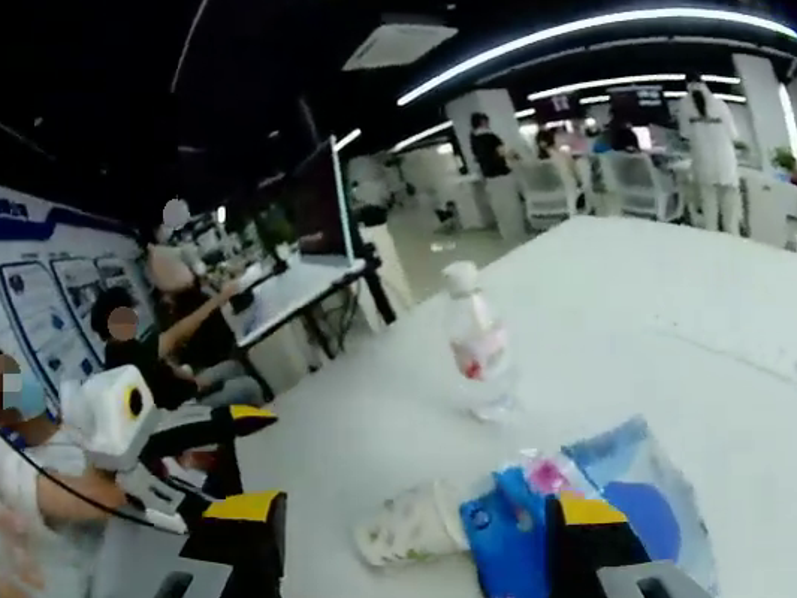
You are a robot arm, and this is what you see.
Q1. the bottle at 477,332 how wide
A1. About 56 millimetres across.

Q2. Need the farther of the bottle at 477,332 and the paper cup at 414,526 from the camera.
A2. The bottle is deeper.

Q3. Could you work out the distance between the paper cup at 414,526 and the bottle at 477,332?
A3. Roughly 177 millimetres.

